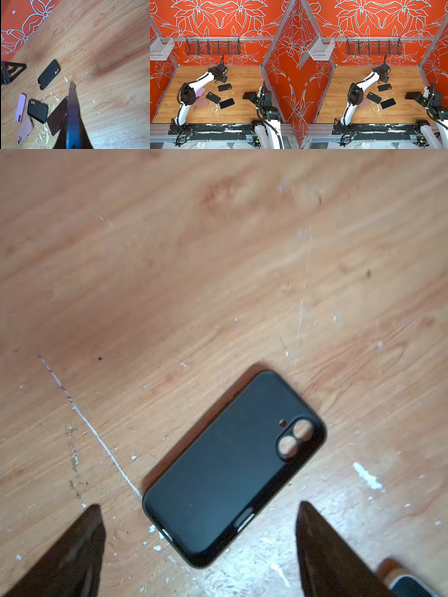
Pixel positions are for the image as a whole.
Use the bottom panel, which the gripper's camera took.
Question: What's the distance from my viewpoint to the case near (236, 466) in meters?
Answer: 0.214 m

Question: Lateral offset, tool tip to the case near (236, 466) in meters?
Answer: right by 0.036 m

